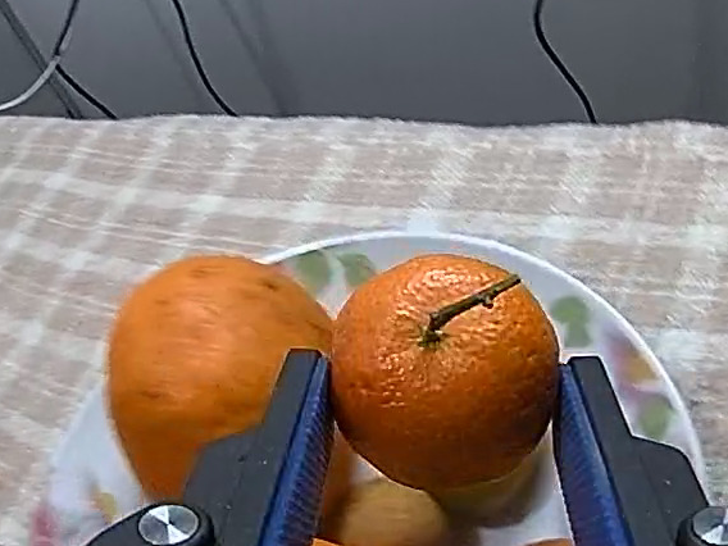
the stemmed mandarin width: 36 millimeters
distance from camera to the large oranges: 156 millimeters
the large oranges at (205, 360) distance from the stemmed mandarin at (446, 364): 70 millimeters
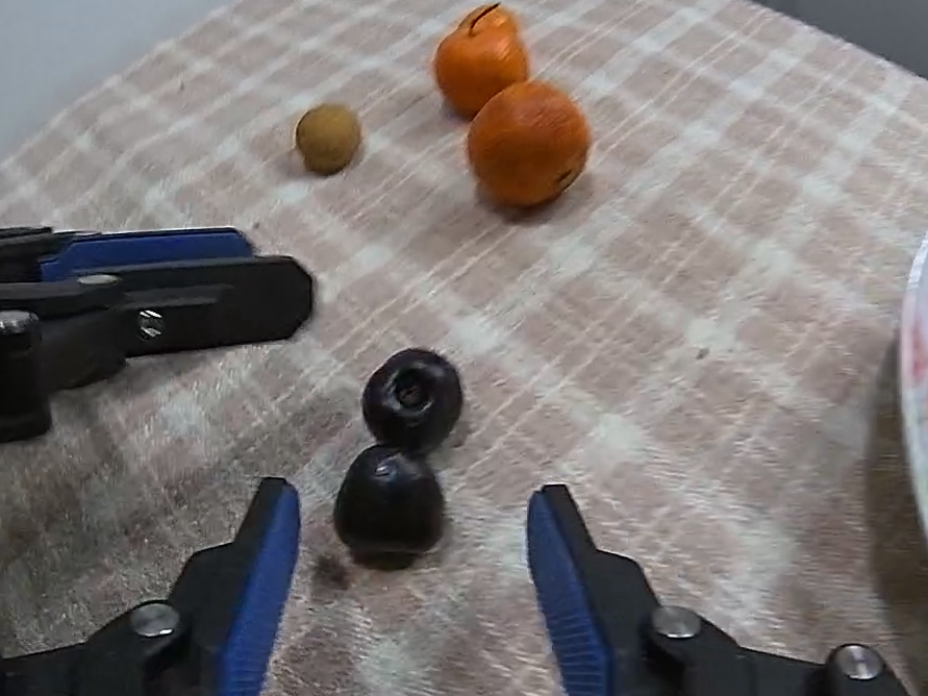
the brown kiwi width: 26 millimeters
distance from camera to the brown kiwi: 227 millimeters
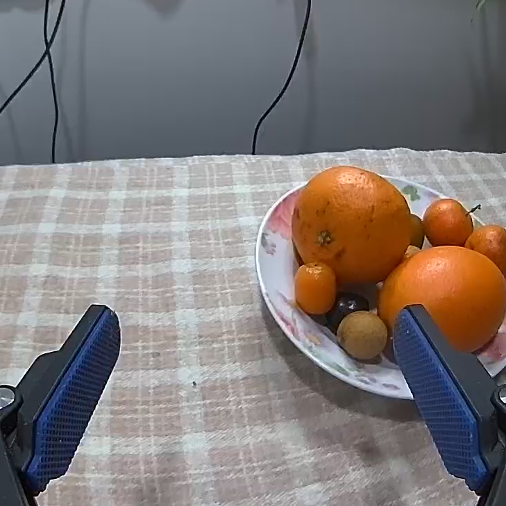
the small kumquat-like fruit at (316, 288) width: 23 millimeters
distance from camera to the small kumquat-like fruit at (316, 288): 221 millimeters
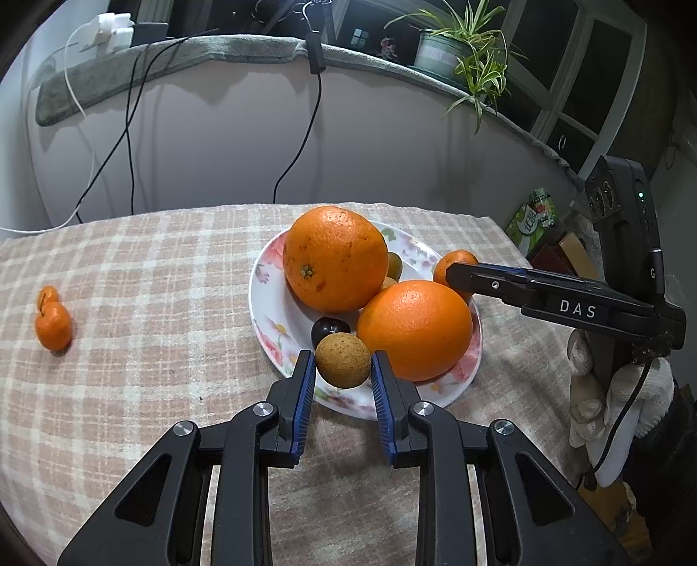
the small brown round fruit width: 24 millimeters
distance from camera to the small brown round fruit: 112 millimeters
